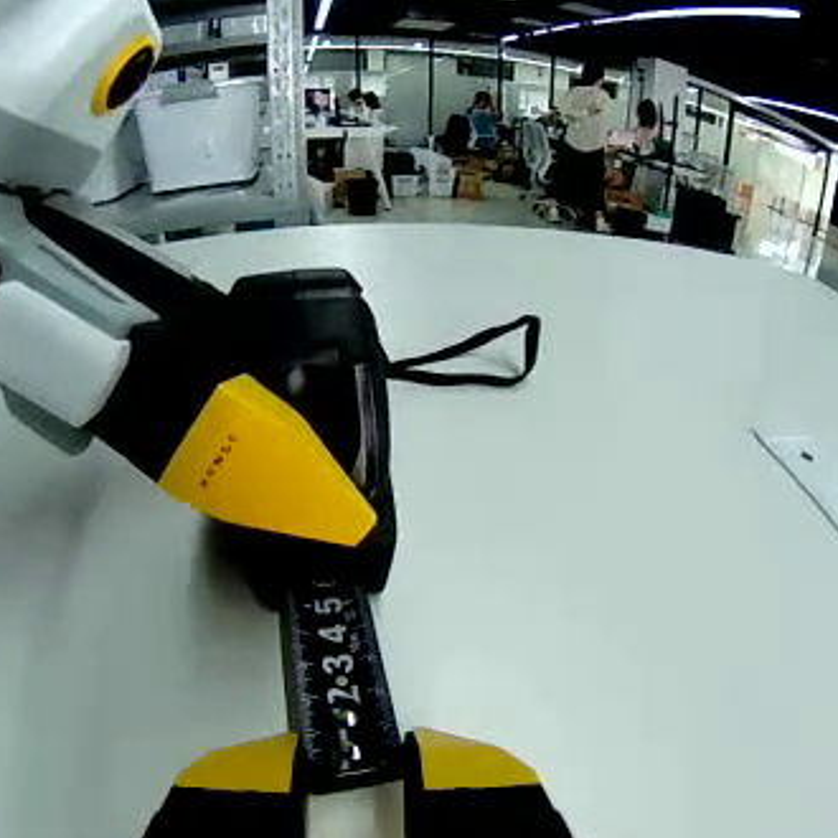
How far is the black tape measure from me, looking through this camera? Spell it out.
twelve centimetres
Before I pick it up, is the black tape measure wider than 5 centimetres?
no
